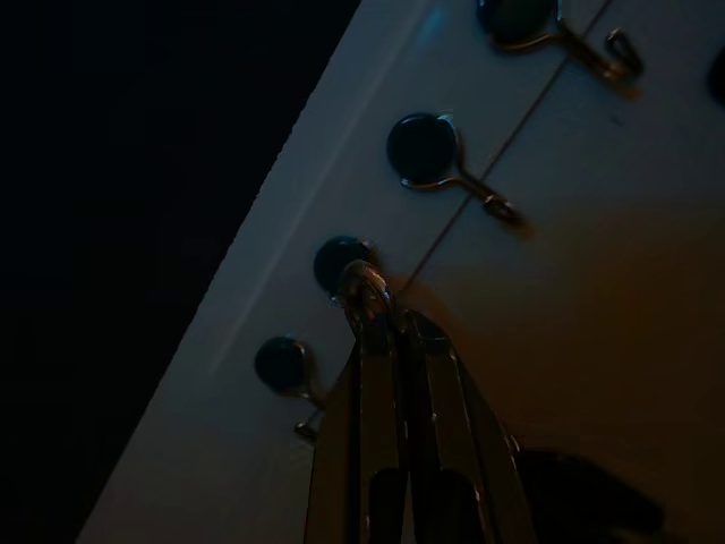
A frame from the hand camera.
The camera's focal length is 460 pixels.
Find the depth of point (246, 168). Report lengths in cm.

15.5

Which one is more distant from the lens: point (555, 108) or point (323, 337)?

point (323, 337)

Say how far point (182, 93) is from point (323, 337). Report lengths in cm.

9.9

